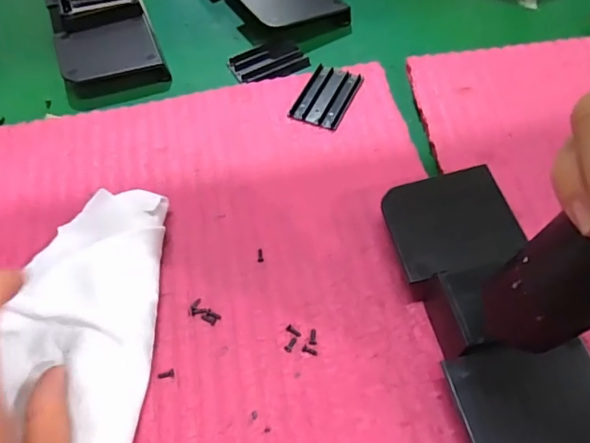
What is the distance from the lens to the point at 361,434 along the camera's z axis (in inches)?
9.29

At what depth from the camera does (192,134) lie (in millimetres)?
341

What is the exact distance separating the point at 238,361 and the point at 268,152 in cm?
13.8

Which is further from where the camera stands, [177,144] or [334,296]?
[177,144]

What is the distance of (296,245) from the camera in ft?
0.959

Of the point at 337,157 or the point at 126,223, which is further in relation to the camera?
the point at 337,157

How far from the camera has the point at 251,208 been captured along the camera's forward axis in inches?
12.09

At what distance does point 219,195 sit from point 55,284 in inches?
4.14

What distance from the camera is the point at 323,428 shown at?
0.783 feet

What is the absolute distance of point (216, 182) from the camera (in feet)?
1.049

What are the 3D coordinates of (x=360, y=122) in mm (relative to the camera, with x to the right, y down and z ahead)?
(44, -67, 339)

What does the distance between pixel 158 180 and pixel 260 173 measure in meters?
0.065

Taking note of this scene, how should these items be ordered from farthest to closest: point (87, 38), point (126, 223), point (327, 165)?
point (87, 38), point (327, 165), point (126, 223)

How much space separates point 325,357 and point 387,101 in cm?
18.6

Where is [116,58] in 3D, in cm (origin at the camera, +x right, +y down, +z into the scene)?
(-13.2, -12.1, 37.4)

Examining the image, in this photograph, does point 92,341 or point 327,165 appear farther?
point 327,165

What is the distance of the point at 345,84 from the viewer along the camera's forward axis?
34.9 cm

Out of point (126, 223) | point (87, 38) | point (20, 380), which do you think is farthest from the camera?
point (87, 38)

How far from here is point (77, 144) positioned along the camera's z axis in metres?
0.341

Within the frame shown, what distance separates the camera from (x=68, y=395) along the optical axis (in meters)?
0.237

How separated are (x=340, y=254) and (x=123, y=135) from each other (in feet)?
0.564

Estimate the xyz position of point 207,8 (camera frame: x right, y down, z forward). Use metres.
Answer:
(-0.074, -0.180, 0.425)

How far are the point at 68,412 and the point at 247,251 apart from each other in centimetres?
12.0
